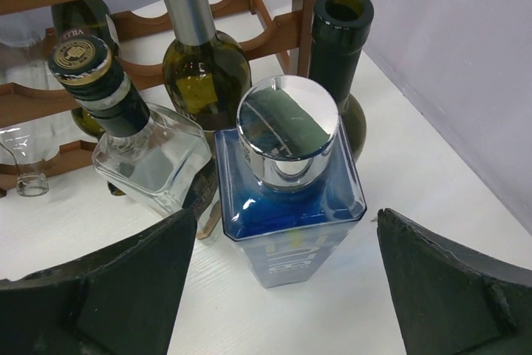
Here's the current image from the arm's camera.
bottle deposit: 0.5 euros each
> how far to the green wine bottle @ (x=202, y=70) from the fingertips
Distance from the fingertips to the green wine bottle @ (x=202, y=70): 0.151 m.
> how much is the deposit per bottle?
0.5 euros
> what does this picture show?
it shows a gripper reaching toward a group of glass bottles on a white surface, with a wooden rack behind them.
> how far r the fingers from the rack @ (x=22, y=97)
The separation between the fingertips and the rack @ (x=22, y=97) measures 0.305 m.
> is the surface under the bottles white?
yes, the surface is white.
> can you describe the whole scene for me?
a blue, square-shouldered bottle with a shiny silver cap stands on a white surface between two dark gripper fingers. behind it are several other bottles, some dark green and one clear with a black cap, along with a brown wooden rack. there's some clear glassware at the left edge and a pale wall at the upper right.
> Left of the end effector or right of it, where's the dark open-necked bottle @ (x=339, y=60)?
Horizontally, the dark open-necked bottle @ (x=339, y=60) is offset from the gripper to the right.
